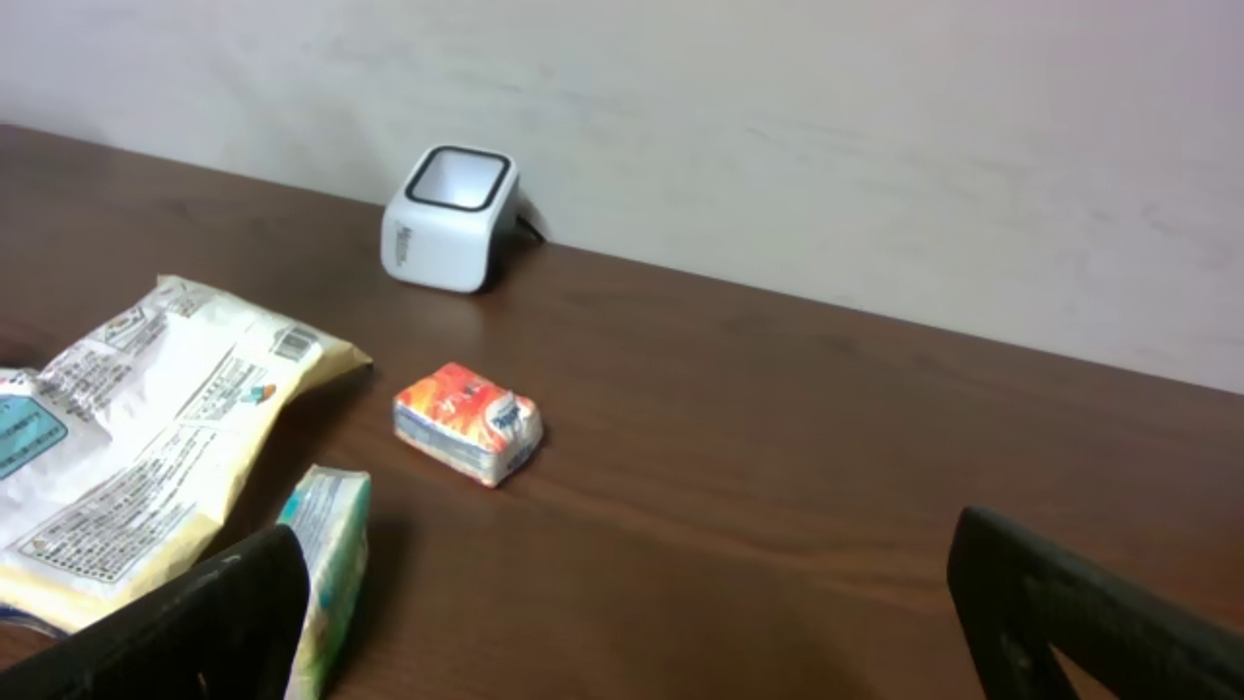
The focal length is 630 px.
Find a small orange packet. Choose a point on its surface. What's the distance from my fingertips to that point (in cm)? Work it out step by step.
Where the fingertips would meet: at (614, 579), depth ≈ 9.5 cm
Small orange packet: at (467, 422), depth ≈ 33.3 cm
Forward = object depth − fingertip depth = 33.3 − 9.5 = 23.8 cm
Right of the fingertips ≈ -7.8 cm
Down from the fingertips ≈ 0.5 cm
Distance = √(forward² + right² + down²) = √(23.8² + (-7.8)² + 0.5²) = 25.1 cm
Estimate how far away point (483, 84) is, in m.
0.580
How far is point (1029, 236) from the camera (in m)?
0.545
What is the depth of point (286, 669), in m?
0.086
